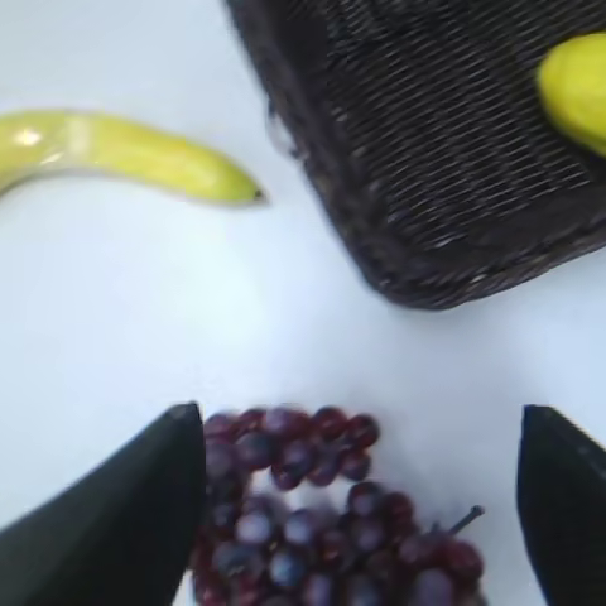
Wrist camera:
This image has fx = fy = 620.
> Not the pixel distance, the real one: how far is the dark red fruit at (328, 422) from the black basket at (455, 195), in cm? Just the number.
14.2
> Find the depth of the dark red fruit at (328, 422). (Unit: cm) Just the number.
32.5
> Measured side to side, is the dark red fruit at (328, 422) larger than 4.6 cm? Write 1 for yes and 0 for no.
0
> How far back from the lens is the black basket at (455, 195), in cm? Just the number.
34.6
